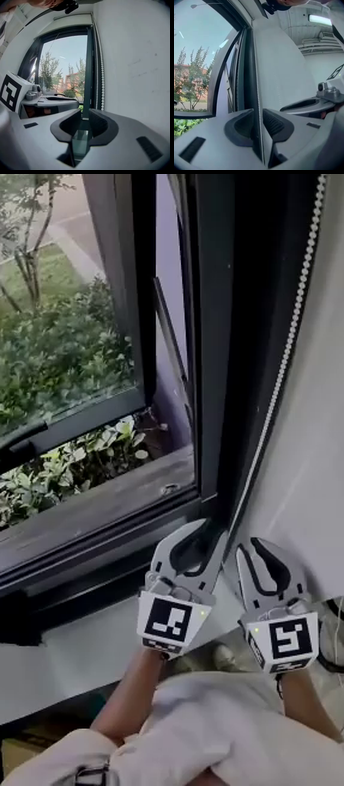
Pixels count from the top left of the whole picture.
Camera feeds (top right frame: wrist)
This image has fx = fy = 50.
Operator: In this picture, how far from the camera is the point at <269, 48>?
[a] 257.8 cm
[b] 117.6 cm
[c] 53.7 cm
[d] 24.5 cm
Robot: [d] 24.5 cm
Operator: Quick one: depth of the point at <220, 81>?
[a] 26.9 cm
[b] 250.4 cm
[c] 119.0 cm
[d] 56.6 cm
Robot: [a] 26.9 cm
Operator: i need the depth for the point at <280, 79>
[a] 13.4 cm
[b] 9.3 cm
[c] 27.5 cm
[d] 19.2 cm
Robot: [d] 19.2 cm
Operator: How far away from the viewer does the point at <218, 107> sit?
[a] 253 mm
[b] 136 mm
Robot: [a] 253 mm
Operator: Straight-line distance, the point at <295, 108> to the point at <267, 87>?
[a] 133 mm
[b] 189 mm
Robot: [a] 133 mm
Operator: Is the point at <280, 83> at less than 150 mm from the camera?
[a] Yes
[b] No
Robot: [b] No
